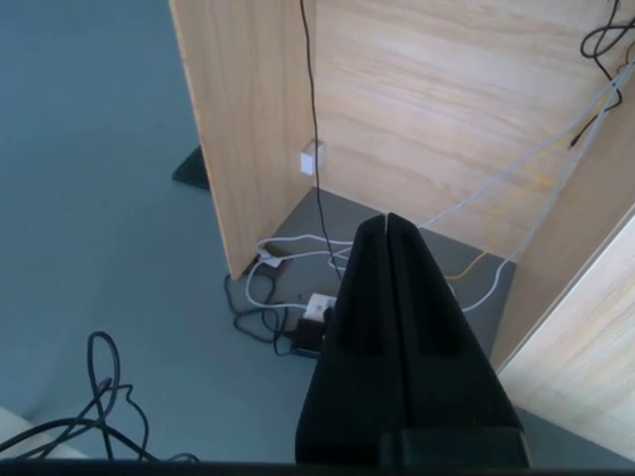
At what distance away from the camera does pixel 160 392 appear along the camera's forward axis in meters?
1.085

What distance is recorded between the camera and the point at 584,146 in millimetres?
973

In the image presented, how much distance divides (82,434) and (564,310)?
3.438 feet

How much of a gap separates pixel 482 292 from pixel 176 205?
0.988m

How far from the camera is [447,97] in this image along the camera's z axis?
42.19 inches

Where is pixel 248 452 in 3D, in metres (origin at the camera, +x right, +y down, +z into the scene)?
(-0.150, 0.484, 0.998)

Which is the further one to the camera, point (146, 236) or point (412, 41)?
point (146, 236)

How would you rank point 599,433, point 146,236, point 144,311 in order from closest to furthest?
point 599,433, point 144,311, point 146,236

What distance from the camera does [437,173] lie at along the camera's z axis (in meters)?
1.244

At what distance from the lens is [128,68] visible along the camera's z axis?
192.2cm

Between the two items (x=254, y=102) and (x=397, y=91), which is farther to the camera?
(x=397, y=91)

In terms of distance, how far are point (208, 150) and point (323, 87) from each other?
44.6 centimetres

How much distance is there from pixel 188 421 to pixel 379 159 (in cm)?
85.7

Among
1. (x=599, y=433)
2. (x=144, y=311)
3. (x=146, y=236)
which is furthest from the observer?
(x=146, y=236)

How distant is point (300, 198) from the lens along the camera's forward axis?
1.452 metres

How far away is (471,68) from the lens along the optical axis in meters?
0.997

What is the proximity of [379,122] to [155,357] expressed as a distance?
33.43 inches

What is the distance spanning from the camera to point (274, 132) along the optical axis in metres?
1.133

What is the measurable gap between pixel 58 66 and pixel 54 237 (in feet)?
3.062

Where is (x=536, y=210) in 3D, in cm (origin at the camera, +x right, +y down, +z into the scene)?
(61.5, -7.5, 117.4)

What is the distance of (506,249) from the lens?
1.324 m

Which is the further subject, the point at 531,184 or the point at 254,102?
the point at 531,184

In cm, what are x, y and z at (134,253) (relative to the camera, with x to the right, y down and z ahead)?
(-52.6, 4.6, 134.3)
